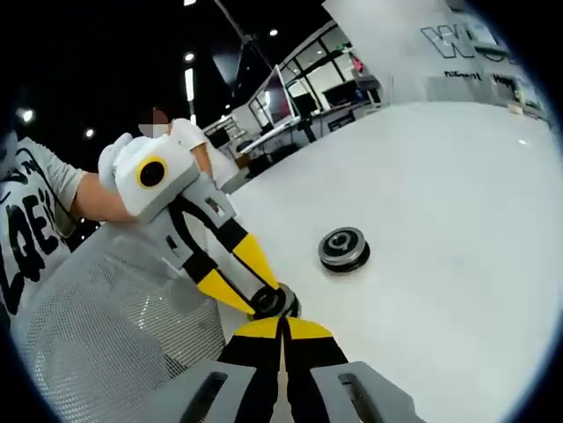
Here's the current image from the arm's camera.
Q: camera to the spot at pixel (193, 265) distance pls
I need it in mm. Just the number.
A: 136
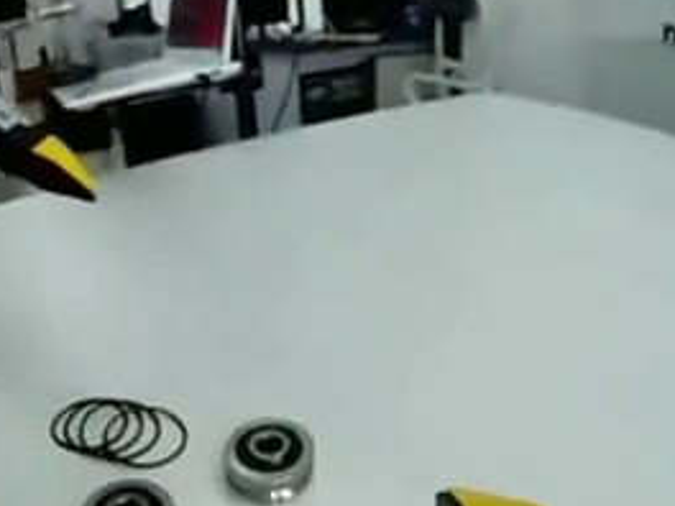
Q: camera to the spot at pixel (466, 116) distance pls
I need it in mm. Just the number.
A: 822
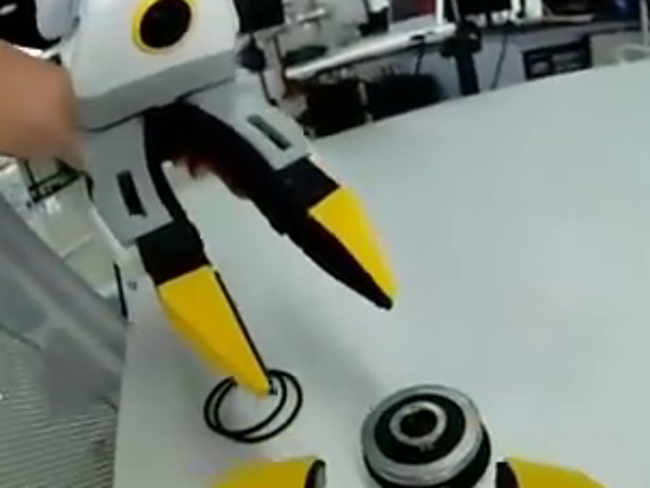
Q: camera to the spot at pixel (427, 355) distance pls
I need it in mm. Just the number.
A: 190
